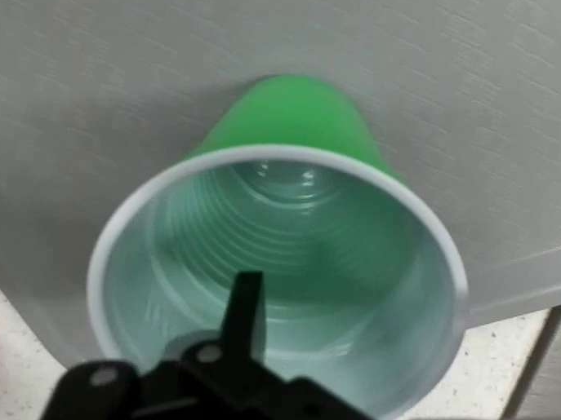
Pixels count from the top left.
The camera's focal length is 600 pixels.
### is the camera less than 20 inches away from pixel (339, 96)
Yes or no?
yes

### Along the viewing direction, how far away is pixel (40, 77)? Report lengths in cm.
24.5 centimeters

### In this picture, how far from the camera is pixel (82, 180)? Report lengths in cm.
26.7 centimeters

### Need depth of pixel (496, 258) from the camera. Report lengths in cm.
27.3 centimeters

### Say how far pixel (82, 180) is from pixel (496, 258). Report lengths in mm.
191 millimeters

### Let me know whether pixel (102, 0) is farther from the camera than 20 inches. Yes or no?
no

